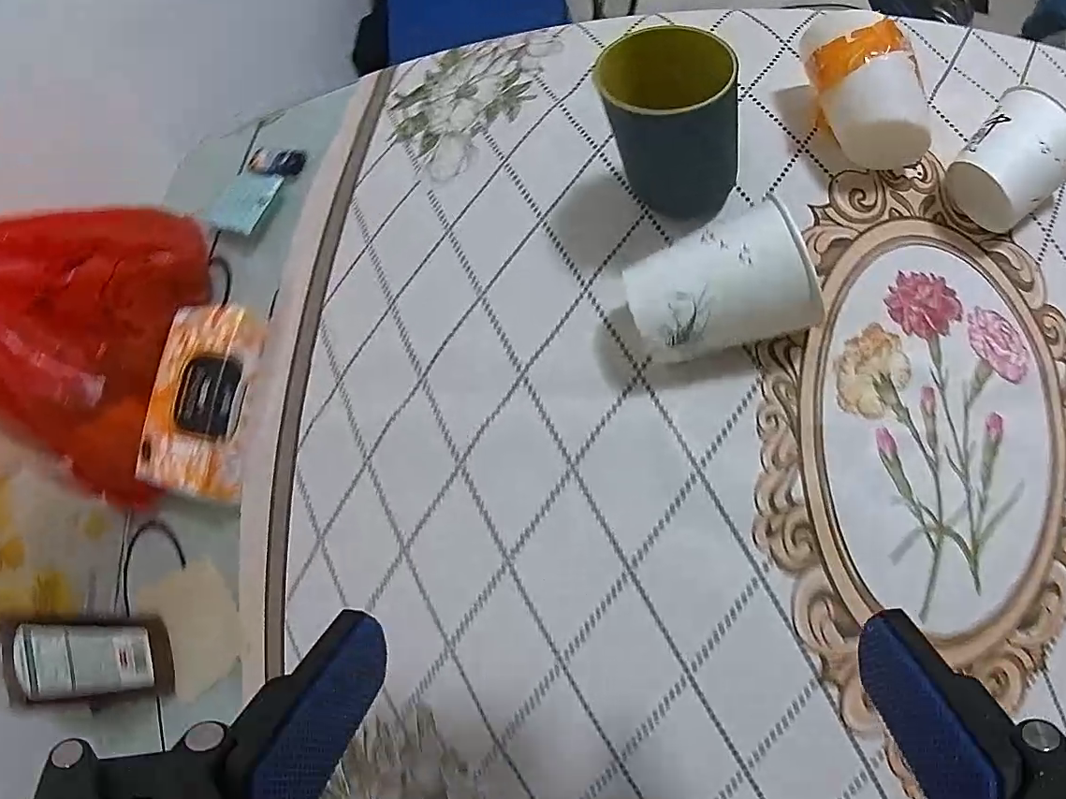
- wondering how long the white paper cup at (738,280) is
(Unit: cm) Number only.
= 8.8
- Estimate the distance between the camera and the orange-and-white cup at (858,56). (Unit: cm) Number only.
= 26.0
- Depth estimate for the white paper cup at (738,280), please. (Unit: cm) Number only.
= 25.3
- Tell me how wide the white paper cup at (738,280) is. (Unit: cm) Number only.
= 5.9
